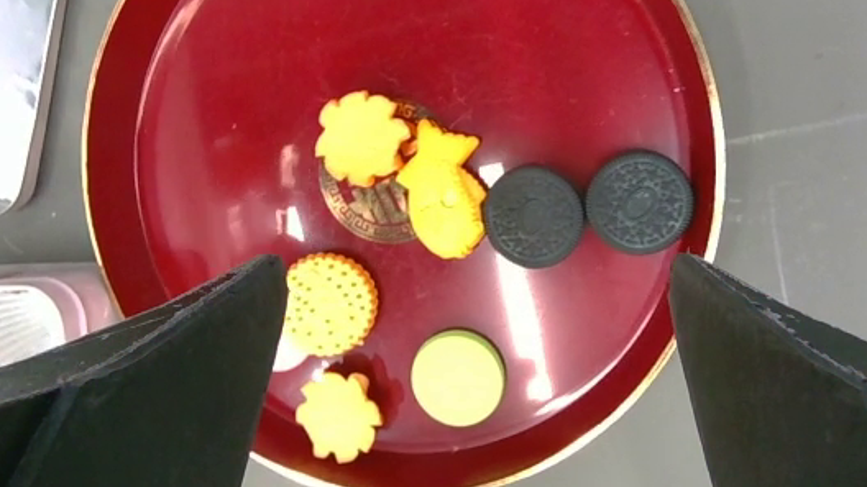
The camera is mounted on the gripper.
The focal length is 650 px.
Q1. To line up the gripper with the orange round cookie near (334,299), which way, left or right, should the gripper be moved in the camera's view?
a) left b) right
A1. a)

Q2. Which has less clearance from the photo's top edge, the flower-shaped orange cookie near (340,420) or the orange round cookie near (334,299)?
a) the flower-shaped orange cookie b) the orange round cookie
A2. b)

